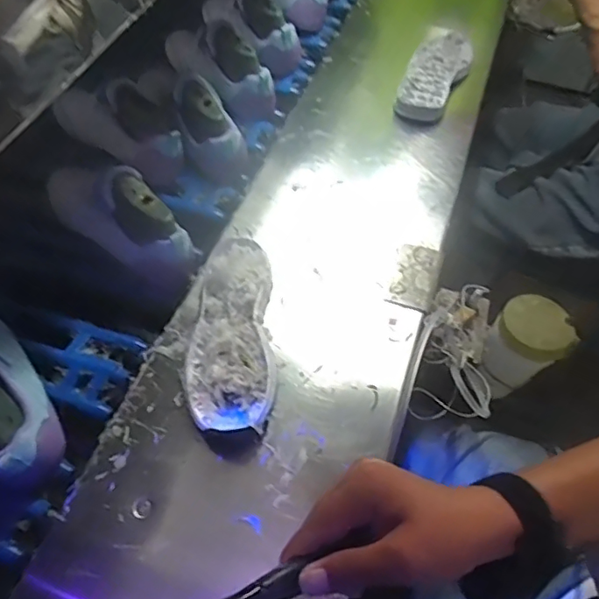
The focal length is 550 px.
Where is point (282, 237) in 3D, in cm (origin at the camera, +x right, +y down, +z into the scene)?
(-1.9, -7.0, 62.5)

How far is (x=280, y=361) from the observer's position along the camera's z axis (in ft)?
1.757

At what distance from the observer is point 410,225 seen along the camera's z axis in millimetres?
638

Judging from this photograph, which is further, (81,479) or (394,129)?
(394,129)

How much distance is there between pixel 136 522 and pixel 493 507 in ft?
0.918

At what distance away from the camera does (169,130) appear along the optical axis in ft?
2.195

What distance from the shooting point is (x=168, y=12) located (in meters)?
0.931

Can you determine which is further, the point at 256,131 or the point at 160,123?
the point at 256,131

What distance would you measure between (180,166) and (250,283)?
23.1 centimetres

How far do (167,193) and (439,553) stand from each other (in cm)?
54.9

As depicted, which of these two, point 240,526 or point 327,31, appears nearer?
point 240,526

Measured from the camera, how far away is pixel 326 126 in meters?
0.733

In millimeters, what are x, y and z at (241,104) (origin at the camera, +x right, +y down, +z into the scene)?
(-82, -273, 771)

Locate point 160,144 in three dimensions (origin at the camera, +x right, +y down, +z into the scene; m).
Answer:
(-0.170, -0.190, 0.675)

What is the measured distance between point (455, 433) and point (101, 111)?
58.0 cm

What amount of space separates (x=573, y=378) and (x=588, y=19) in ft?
2.404

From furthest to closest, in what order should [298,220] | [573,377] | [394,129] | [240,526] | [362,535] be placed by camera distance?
[573,377] > [394,129] > [298,220] > [240,526] > [362,535]

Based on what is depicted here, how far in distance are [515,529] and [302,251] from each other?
35.9 cm

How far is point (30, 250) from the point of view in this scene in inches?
25.97

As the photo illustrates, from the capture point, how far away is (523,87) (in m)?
1.304

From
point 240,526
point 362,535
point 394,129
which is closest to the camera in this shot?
point 362,535

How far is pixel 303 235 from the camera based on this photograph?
24.52 inches

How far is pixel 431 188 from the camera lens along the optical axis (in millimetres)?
674
